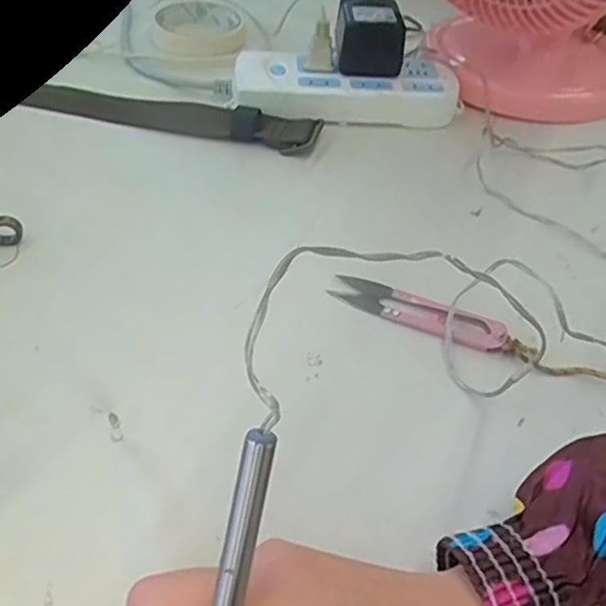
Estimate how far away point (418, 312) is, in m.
0.36
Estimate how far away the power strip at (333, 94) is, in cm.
53.6
